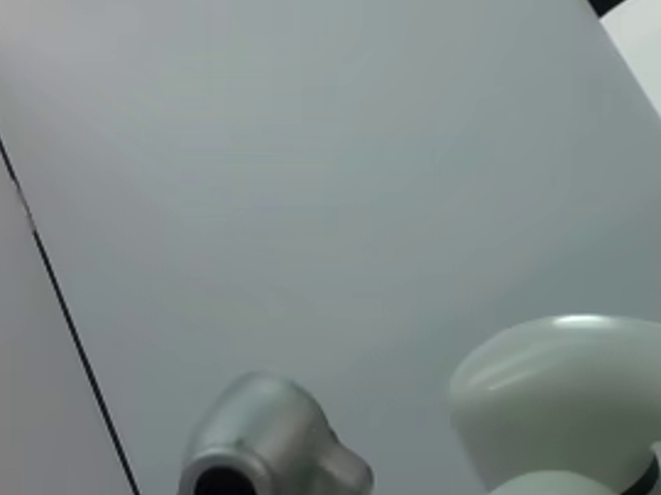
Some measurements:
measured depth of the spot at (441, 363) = 94.1 centimeters
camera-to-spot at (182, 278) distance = 102.4 centimeters
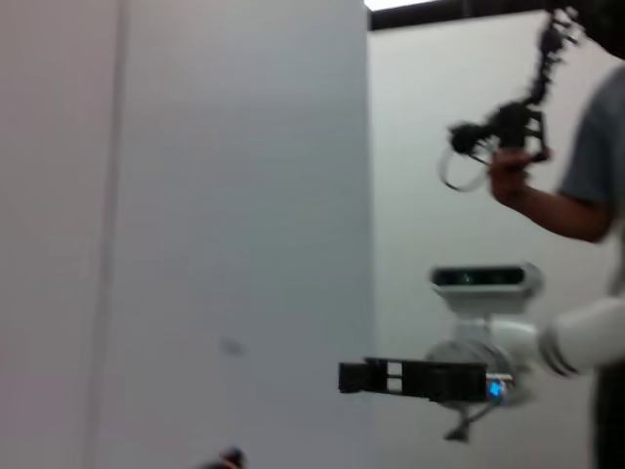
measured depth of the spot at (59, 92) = 85.5 centimeters
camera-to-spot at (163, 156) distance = 95.4 centimeters
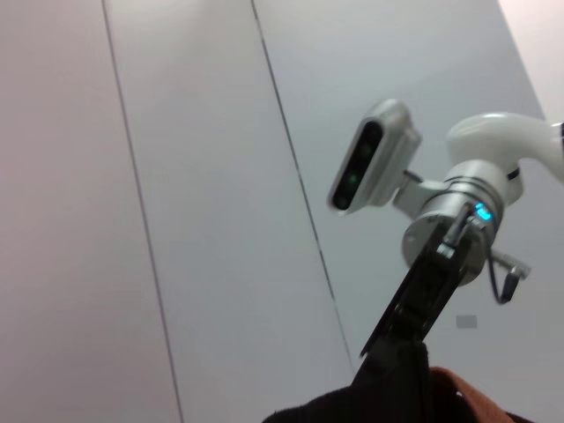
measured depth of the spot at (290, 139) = 104.0 centimeters
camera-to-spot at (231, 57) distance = 95.7 centimeters
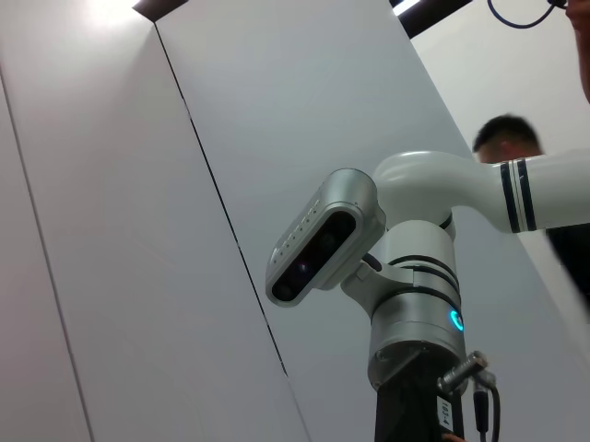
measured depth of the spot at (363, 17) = 97.9 centimeters
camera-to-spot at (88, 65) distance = 83.1 centimeters
